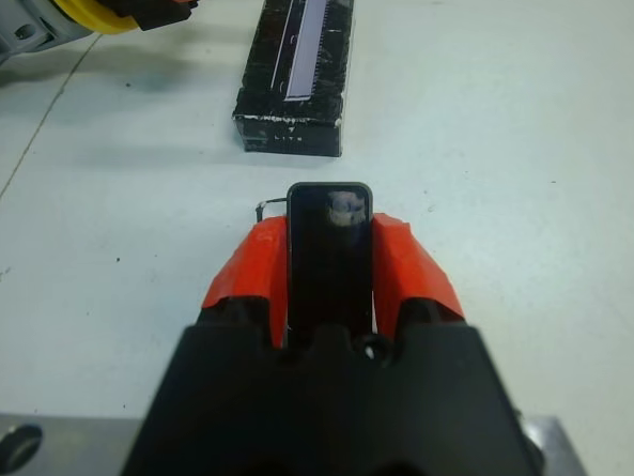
**Question:** Please tell me the depth of the pale strip located at column 313, row 41 as seen from the camera. In millimeters, please. Leave out the unit.
**Answer:** 178

**Question:** Need depth of the spot at column 541, row 123 from the camera. In millimeters, please. Leave out the unit.
**Answer:** 185

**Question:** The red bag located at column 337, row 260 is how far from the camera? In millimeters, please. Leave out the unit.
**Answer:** red bag not found

**Question:** how far the spot at column 12, row 167 from the spot at column 554, row 194
In millimeters, please. Leave out the unit.
**Answer:** 299

